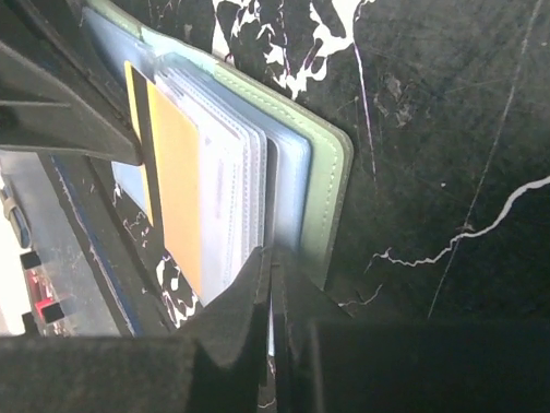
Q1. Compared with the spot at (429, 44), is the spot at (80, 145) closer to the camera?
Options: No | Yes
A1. No

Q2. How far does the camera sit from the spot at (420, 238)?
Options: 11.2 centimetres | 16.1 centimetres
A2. 11.2 centimetres

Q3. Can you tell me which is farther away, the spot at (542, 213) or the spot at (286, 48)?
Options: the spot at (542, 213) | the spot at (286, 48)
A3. the spot at (286, 48)

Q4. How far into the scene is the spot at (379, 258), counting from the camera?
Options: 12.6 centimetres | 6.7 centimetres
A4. 12.6 centimetres

